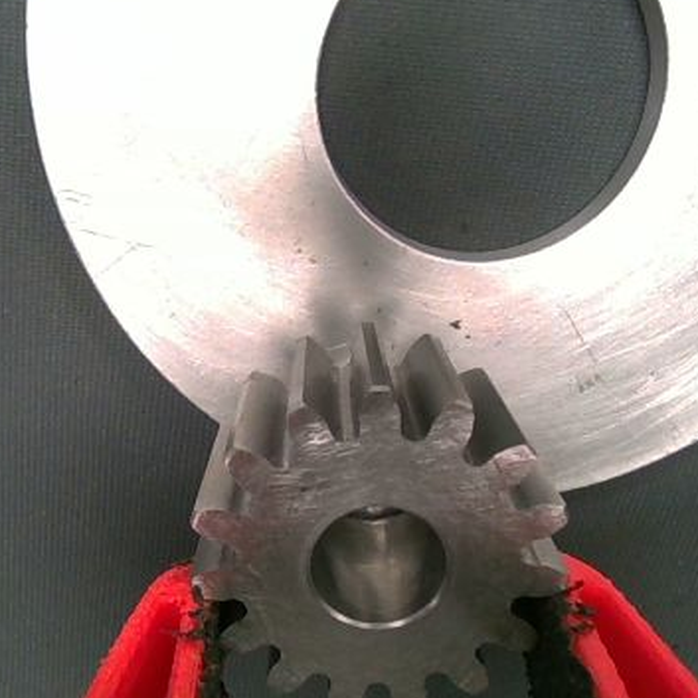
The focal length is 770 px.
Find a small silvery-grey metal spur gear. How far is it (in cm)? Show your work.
Location: (374, 461)
Endpoints: (244, 604), (520, 437)
Size in pixels = √((520 − 244)² + (604 − 437)²) = 323 px
True size ≈ 3.4 cm
Distance = focal length × true size ÷ size in pixels = 770 × 3.4 ÷ 323 = 8.1 cm
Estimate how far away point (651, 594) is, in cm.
15.0
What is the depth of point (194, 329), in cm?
12.5
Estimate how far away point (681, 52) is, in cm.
10.8
